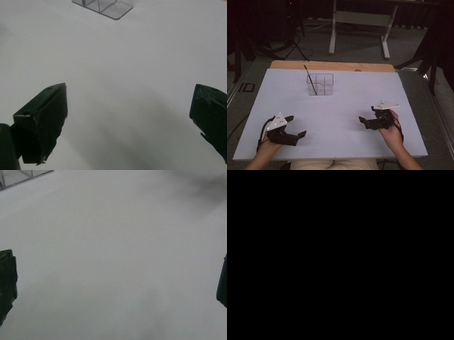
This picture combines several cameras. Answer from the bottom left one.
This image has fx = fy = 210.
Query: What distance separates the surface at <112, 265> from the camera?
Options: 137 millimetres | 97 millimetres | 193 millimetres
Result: 193 millimetres
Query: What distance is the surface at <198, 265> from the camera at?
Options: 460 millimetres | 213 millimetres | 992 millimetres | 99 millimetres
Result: 213 millimetres
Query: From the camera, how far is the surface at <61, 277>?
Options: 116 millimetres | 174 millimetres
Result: 174 millimetres
